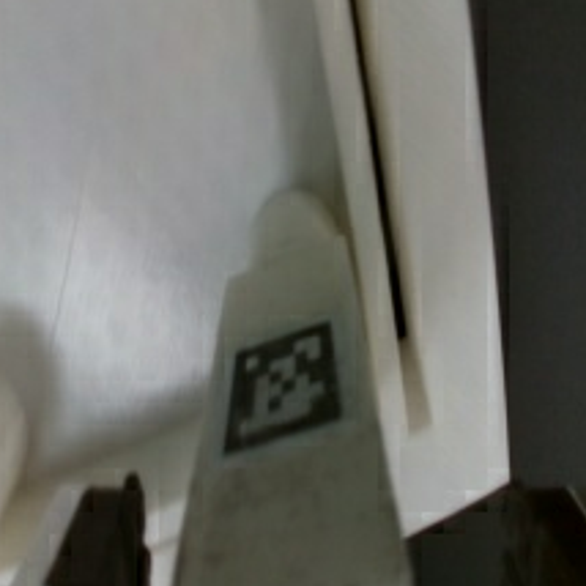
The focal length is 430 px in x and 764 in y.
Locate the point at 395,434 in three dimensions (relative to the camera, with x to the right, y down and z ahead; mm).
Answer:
(29, 22, 121)

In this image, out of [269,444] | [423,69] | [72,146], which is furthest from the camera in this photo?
[72,146]

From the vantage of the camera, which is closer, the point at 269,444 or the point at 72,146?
the point at 269,444

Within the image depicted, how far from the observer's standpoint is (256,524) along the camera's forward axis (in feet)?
0.20

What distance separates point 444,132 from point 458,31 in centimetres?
1.3

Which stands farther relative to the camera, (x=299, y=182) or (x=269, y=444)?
(x=299, y=182)

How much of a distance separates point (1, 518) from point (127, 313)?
0.06 meters

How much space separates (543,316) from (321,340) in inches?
3.91

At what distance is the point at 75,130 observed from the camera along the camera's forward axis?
4.99 inches

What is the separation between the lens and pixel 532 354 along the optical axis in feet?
0.49

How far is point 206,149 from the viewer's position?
0.421 ft

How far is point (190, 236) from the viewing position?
5.30 inches

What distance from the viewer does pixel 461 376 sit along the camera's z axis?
117 mm

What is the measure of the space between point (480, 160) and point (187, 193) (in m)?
0.08

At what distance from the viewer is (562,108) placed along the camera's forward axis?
0.13m

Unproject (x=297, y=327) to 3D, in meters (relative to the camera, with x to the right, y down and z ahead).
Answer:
(0.001, 0.004, 0.089)

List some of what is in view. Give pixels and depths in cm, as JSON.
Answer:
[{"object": "panel", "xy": [121, 179], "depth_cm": 13.0}, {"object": "leg", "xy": [286, 398], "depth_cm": 7.7}]

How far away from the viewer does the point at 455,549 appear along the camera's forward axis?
16.8 cm
